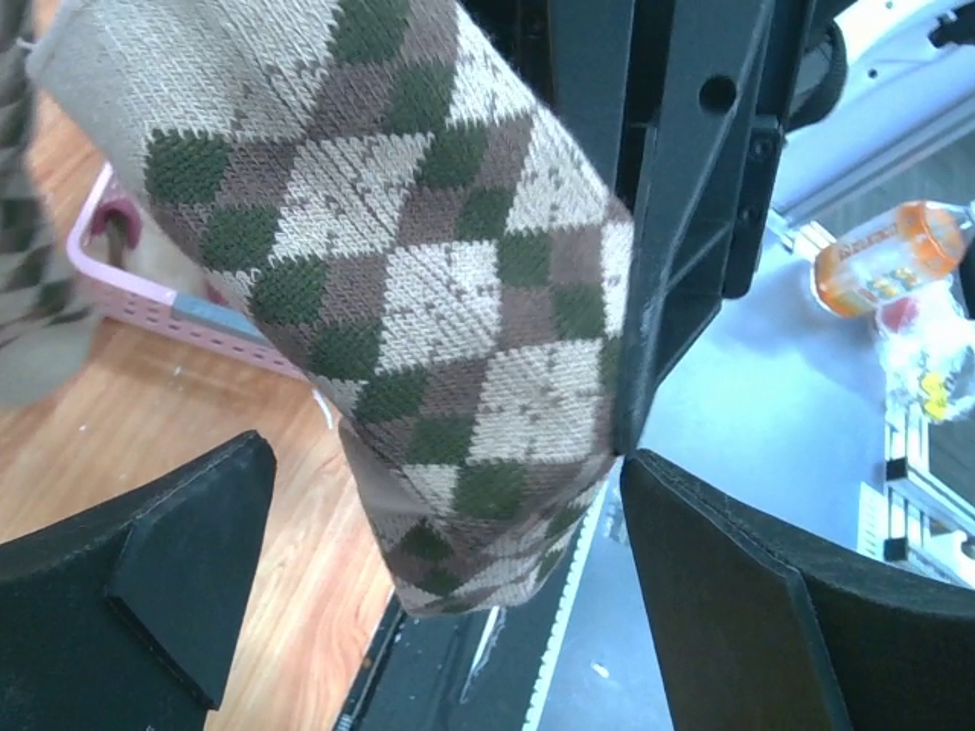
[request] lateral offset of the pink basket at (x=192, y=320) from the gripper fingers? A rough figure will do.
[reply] 16 cm to the left.
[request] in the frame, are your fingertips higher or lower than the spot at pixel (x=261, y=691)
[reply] Higher.
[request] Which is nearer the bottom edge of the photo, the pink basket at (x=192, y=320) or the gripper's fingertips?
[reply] The gripper's fingertips.
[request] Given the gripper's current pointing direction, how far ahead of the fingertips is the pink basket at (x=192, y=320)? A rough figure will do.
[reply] Approximately 20 cm.
